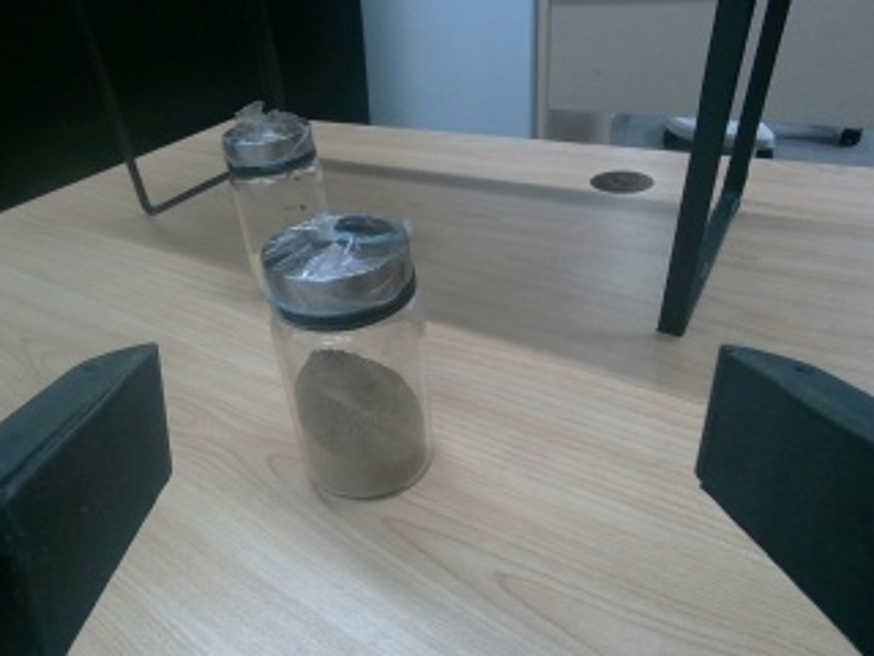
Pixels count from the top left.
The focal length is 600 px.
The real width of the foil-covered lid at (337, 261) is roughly 0.055 m.
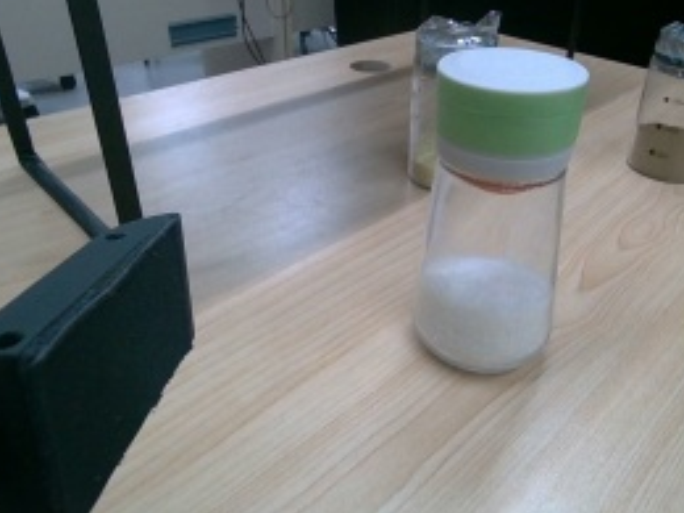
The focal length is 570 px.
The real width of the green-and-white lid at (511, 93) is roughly 0.057 m.
